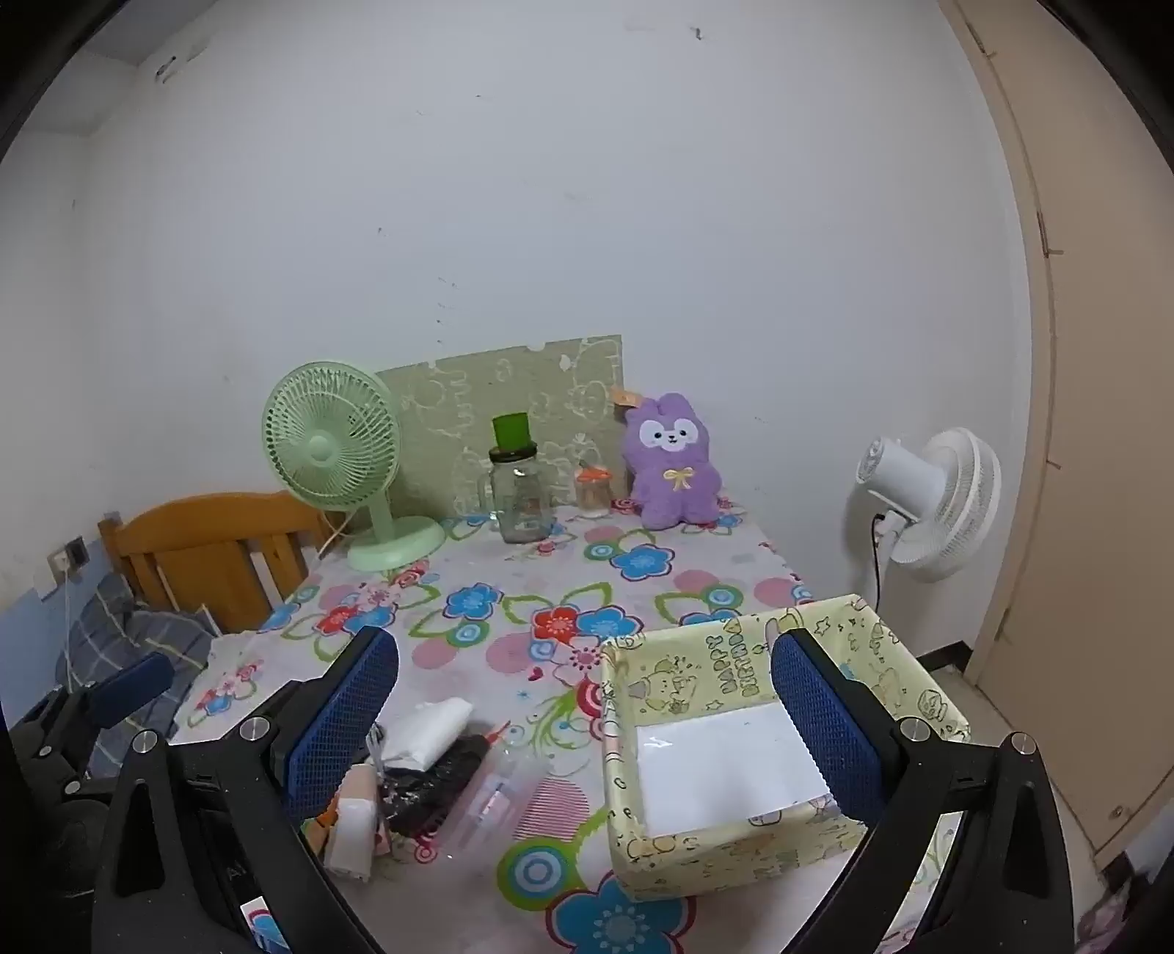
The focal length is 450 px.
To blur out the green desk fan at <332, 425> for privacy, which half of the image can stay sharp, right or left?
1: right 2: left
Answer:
1
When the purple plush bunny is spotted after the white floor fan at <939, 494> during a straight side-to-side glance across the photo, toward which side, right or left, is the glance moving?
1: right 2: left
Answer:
2
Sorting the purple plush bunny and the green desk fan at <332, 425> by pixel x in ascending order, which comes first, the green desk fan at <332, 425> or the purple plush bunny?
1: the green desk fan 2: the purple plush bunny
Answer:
1
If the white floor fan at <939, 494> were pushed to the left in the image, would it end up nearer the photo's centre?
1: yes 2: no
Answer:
1
